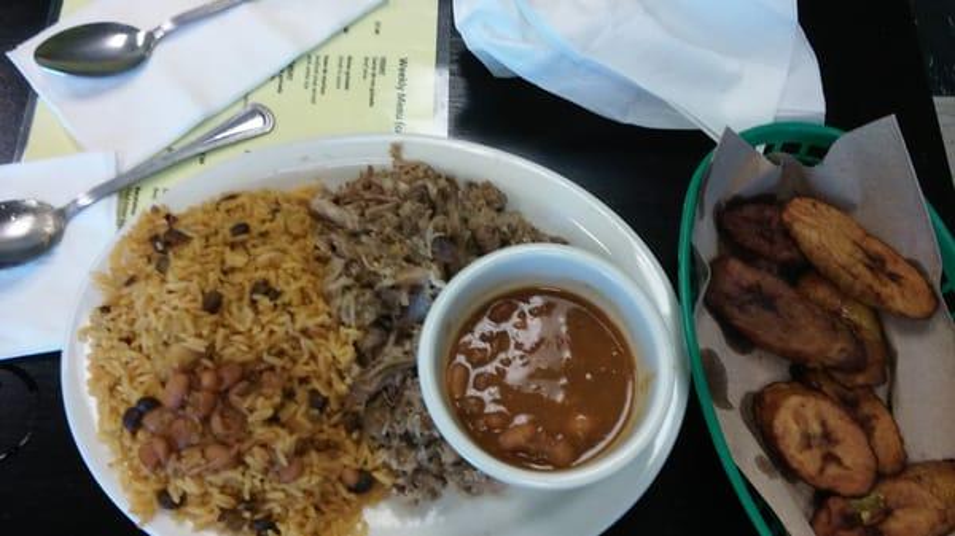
[INFO] the spoon handle at pixel [166, 159] or the white ceramic bowl at pixel [583, 285] farther away: spoon handle
[INFO] the point at [640, 21] or the fried sweet plantain at pixel [780, 317] farther away: point at [640, 21]
[INFO] the point at [807, 342] or the spoon bowl at pixel [96, 50] farther away: spoon bowl at pixel [96, 50]
